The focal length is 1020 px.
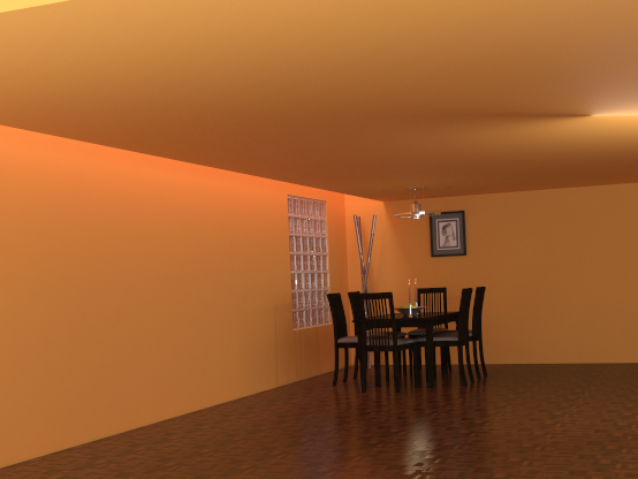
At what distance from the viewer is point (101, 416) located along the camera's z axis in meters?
6.20

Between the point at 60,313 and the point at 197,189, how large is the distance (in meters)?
2.05

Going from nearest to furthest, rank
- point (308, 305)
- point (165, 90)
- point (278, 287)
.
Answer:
point (165, 90), point (278, 287), point (308, 305)

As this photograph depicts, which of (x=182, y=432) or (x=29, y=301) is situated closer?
(x=29, y=301)

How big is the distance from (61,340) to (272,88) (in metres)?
2.40

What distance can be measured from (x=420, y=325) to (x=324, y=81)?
4.53m

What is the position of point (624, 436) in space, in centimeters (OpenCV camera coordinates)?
(165, 107, 558)

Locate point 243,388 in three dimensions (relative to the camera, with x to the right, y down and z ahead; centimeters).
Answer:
(-61, 121, 821)

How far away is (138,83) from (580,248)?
6.97 m

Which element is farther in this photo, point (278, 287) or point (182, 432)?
point (278, 287)

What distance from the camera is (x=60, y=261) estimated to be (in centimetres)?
588

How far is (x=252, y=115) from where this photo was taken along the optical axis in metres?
4.89

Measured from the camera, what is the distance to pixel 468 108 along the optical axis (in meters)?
5.04

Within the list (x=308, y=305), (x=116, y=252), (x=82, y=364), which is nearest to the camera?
(x=82, y=364)

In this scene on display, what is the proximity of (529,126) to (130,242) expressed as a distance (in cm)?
264

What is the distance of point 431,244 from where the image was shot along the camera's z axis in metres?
10.6

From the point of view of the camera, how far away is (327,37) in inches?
134

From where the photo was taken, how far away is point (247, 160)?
6.64 meters

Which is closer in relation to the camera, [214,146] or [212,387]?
[214,146]

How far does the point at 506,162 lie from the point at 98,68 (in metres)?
4.47

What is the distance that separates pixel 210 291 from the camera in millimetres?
7738

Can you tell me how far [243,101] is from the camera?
4.51 metres

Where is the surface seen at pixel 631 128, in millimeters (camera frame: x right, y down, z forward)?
(1798, -637, 6059)
